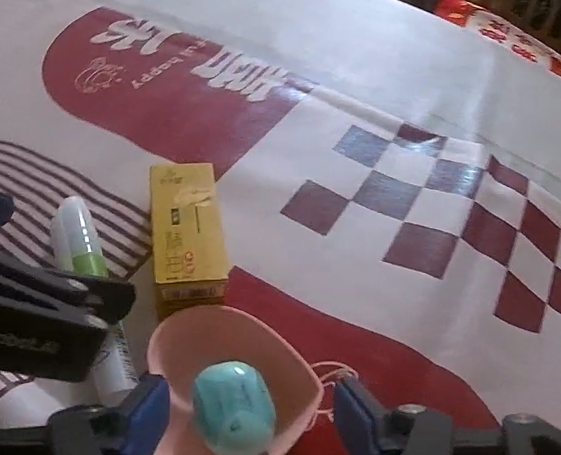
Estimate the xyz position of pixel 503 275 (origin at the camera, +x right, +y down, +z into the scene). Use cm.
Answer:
(12.0, 2.4, 25.6)

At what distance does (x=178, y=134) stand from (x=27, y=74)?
0.14 m

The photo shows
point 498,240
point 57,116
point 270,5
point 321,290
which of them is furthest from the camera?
point 270,5

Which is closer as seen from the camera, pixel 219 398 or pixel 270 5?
pixel 219 398

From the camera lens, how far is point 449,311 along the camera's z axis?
0.774 ft

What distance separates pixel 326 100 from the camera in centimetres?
34.9

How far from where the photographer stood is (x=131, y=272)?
23.7 centimetres

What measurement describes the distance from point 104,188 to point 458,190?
20.3 cm

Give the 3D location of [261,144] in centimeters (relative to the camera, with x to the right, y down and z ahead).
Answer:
(-1.1, -5.1, 30.9)

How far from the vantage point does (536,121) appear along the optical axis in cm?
38.1

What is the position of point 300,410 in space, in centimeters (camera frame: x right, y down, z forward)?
(0.8, 6.9, 18.4)

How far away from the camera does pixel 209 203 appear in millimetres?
232

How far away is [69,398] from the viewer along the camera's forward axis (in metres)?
0.19

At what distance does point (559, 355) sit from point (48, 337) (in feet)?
0.80

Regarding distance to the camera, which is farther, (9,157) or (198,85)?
(198,85)

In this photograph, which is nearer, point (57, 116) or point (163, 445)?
point (163, 445)

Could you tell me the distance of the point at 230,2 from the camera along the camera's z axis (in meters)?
0.44

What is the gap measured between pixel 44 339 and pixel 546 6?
1.72m

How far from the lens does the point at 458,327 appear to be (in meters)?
0.23

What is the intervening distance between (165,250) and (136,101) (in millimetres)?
153

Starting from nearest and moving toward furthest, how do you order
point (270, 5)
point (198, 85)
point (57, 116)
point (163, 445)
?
point (163, 445)
point (57, 116)
point (198, 85)
point (270, 5)

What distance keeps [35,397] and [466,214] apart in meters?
0.24

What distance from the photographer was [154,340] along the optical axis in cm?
19.4
